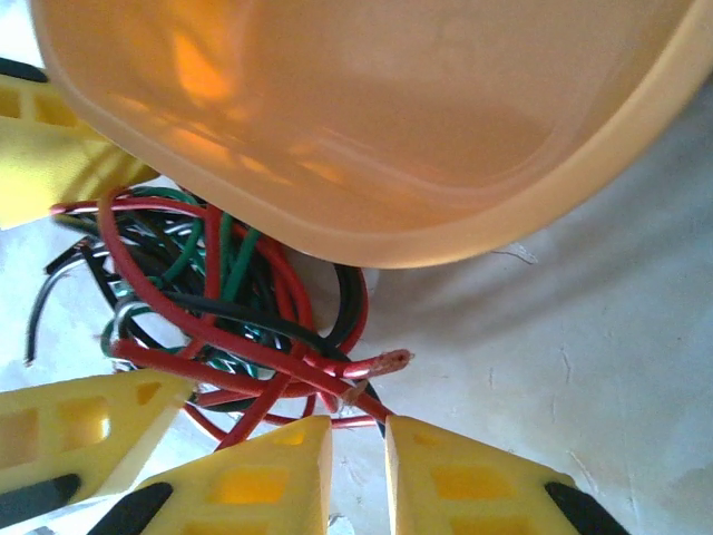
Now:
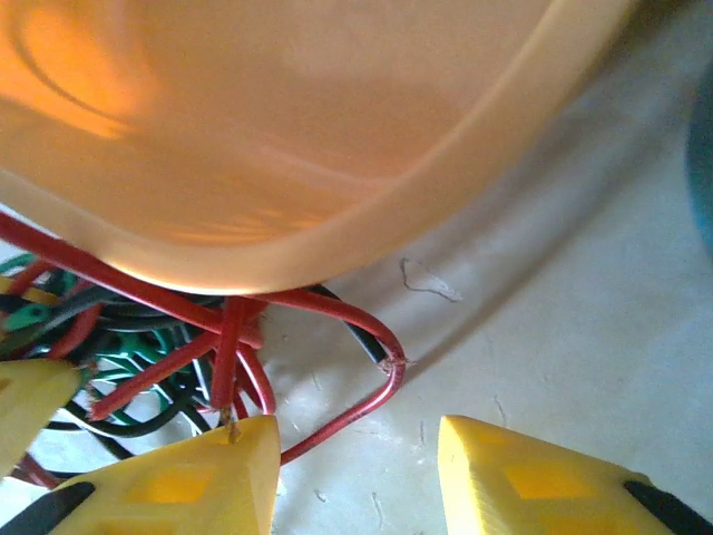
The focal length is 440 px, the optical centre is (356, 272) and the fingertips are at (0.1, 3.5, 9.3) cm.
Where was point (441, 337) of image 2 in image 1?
[515, 295]
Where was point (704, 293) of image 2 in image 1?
out of view
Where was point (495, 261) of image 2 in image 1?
[572, 229]
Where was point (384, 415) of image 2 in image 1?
[457, 361]
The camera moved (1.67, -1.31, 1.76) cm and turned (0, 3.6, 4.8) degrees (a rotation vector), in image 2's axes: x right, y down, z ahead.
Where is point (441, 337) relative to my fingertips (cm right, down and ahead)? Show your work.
Match in image 1: (515, 295)
Lens distortion: small
With the camera's turn undone = (515, 295) rotated by (0, -3.6, -4.8) degrees = (486, 283)
Disparity in y = 283 - 337 = -54 px
Pixels from centre = 283 - 272 = 11 px
Depth = (focal length * move down - pixels from centre * move ahead) / disparity = (440 * (-1.31) - 11 * 1.76) / (-54) = (-576.4 - 19.36) / (-54) = -595.76 / (-54) = 11.0 cm
Right of the camera = (x - centre x) * depth / focal length = (441 - 356) * 11.0 / 440 = 2.1 cm
Down from the camera = (y - centre y) * depth / focal length = (337 - 272) * 11.0 / 440 = 1.6 cm
From the fingertips = (right, down, depth) - fingertips = (2.1, 1.6, 11.0) - (0.1, 3.5, 9.3) = (2.0, -1.9, 1.7) cm
Would the fingertips close on that exact spot? no
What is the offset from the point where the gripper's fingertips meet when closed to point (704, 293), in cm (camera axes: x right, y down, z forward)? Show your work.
Match in image 1: out of view, so can't triangulate
Depth ~ 8.7 cm
Right of the camera = (x - centre x) * depth / focal length = (704 - 356) * 8.7 / 440 = 6.9 cm
Down from the camera = (y - centre y) * depth / focal length = (293 - 272) * 8.7 / 440 = 0.4 cm
From the fingertips = (right, down, depth) - fingertips = (6.9, 0.4, 8.7) - (0.1, 3.5, 9.3) = (6.8, -3.1, -0.6) cm
Would the fingertips close on that exact spot? no
